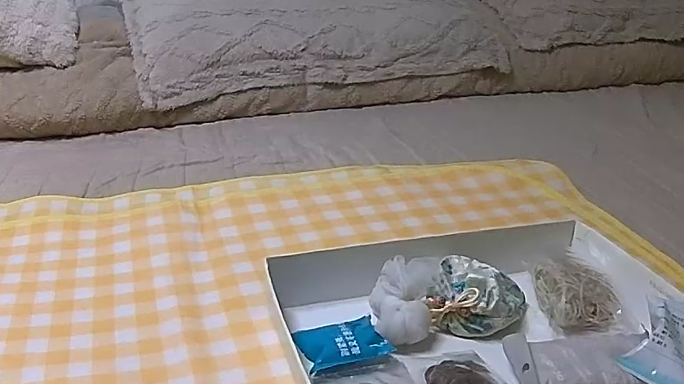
(1) If the image were rotated 180 degrees in its own plane, which side of the white pouch would the grey packet seen at (575,366) be on, left or right? Format: JSON
Solution: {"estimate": "left"}
(2) Counting objects from the left edge of the photo, would the white-blue sachet seen at (673,346) be counted before the white pouch? Format: JSON
Solution: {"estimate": "no"}
(3) Suppose the white-blue sachet seen at (673,346) stays put and the blue packet seen at (343,346) is blown away from it. Would the blue packet seen at (343,346) drift to the right in the photo? Format: JSON
Solution: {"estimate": "no"}
(4) Does a leftward nudge carry the grey packet seen at (575,366) away from the centre or toward the centre of the image? Format: JSON
Solution: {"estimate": "toward the centre"}
